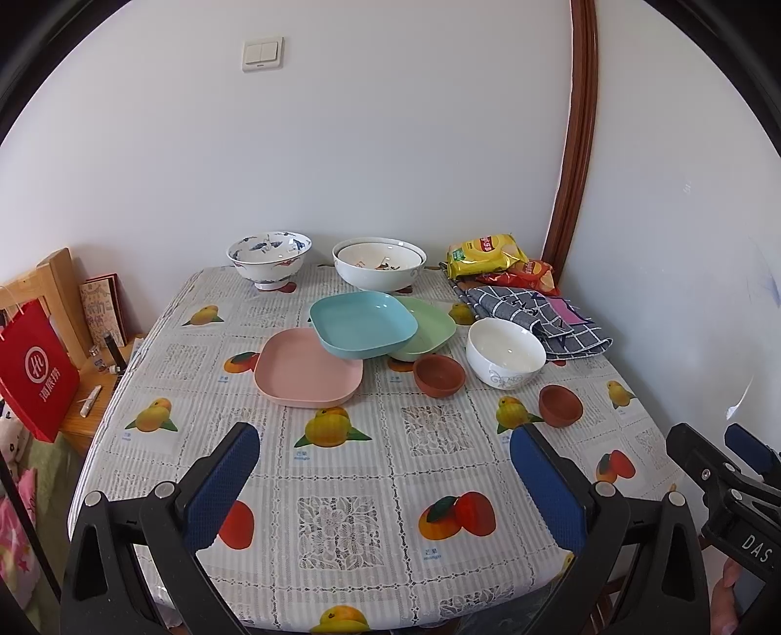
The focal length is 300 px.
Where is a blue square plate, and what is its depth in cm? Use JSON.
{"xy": [361, 325], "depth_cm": 44.4}
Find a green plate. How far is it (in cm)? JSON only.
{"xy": [435, 325], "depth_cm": 50.5}
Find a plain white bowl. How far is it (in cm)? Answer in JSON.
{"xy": [505, 353], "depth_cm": 44.6}
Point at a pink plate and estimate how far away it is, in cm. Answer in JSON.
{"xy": [297, 373], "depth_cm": 39.7}
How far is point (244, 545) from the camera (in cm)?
21.2
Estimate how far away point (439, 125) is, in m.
0.56
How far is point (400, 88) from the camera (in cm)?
49.4
